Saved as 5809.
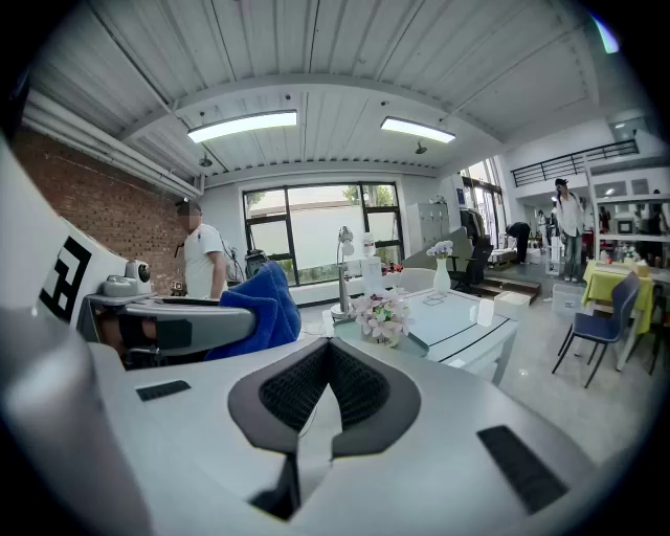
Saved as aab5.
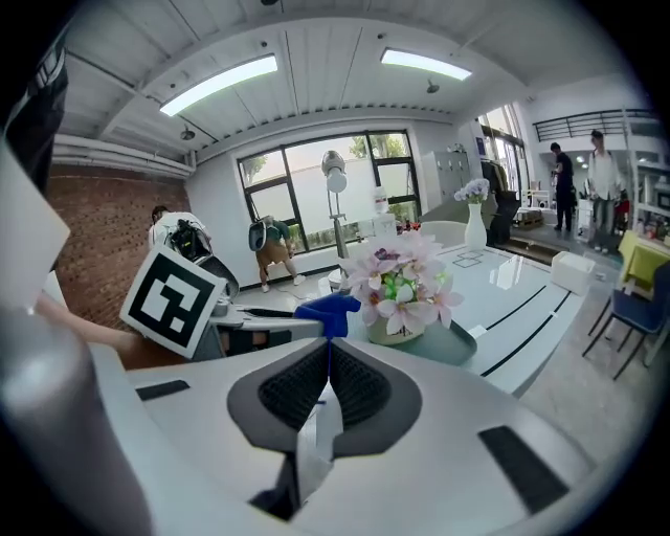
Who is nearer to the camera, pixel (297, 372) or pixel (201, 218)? Pixel (297, 372).
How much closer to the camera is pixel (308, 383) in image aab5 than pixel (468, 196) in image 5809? 3.31 m.
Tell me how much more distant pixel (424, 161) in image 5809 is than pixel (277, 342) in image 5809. 2.77 m.
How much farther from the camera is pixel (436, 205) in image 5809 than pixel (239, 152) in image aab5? 0.67 m.
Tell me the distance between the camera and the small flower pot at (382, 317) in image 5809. 0.40 m.
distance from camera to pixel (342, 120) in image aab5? 2.21 m.
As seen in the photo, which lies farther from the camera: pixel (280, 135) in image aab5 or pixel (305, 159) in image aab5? Pixel (305, 159) in image aab5.
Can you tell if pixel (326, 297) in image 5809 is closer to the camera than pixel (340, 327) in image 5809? Nope.
